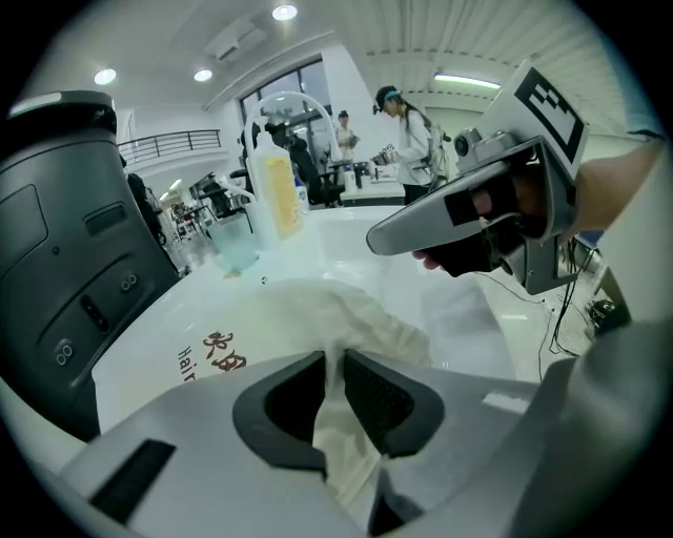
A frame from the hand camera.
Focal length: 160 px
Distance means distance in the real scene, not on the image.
The direct distance between the spot at x=251, y=267 and the spot at x=428, y=236 works out to 31.8 centimetres.
The spot at x=305, y=214 lies at roughly 47.5 centimetres from the camera.
Between the spot at x=264, y=234 and the spot at x=428, y=236, the object deeper in the scene is the spot at x=264, y=234.
